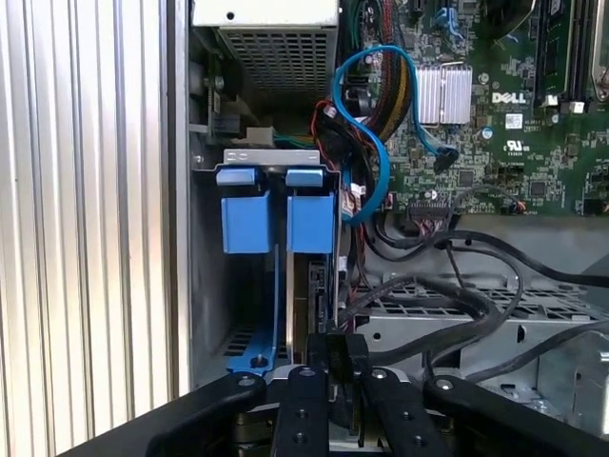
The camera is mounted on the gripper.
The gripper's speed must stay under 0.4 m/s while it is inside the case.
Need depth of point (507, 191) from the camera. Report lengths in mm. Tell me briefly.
Depth: 299 mm.
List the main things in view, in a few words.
Open computer case, circuit board, cables, heatsink, blue plastic parts, black gripper
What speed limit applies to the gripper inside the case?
Under 0.4 m/s
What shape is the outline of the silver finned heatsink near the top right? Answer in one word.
Rectangular
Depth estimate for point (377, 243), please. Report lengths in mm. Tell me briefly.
I'd say 316 mm.
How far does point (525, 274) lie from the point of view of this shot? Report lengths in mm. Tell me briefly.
Estimated at 311 mm.
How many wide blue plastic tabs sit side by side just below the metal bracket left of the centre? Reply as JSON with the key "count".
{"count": 2}
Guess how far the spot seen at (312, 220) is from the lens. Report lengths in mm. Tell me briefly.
It's 173 mm away.
